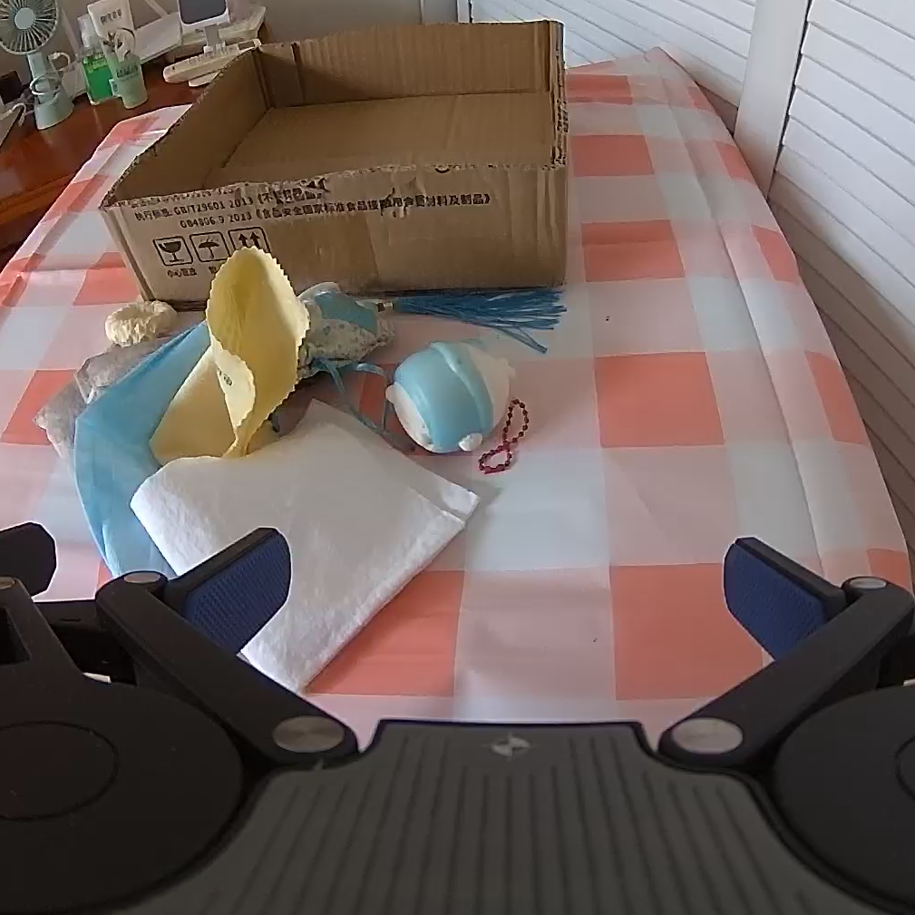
(1) Sweeping across the picture rightward, which of the blue tassel at (479, 309) or the cream scrunchie at (139, 321) gets touched first?
Solution: the cream scrunchie
(2) Which way should the gripper drift, right or left, to steer clear of the blue face mask at (116, 450)?
Solution: right
(3) Which side of the cream scrunchie at (139, 321) is the inner side, facing the blue plush keychain at (452, 404), in the image, left or right?
Solution: right
(4) If the photo were cut vertically halfway between the blue plush keychain at (452, 404) and the blue face mask at (116, 450), would the blue plush keychain at (452, 404) be on the right or left piece?
Solution: right
